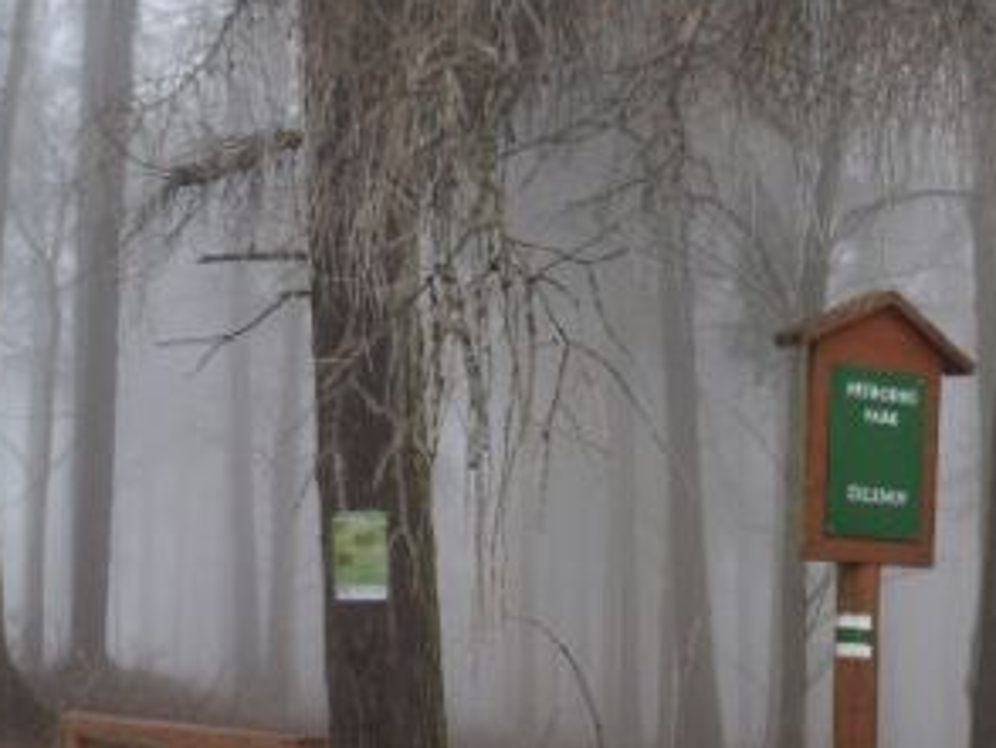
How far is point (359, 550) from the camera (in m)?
7.086
